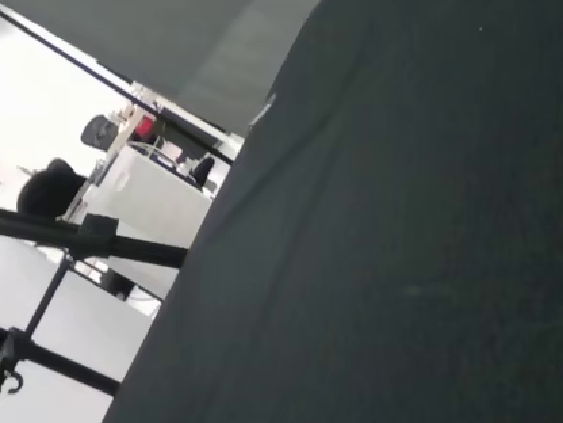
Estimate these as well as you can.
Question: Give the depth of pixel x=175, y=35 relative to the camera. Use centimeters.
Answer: I'd estimate 221.3 centimeters.

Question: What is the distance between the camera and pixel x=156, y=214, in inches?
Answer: Maybe 102.7 inches.

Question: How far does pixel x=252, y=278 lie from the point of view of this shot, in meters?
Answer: Close to 0.464 meters.

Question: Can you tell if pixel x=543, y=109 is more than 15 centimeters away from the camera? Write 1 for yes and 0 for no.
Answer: 1

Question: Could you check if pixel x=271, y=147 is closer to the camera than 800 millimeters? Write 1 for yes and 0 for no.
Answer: 1

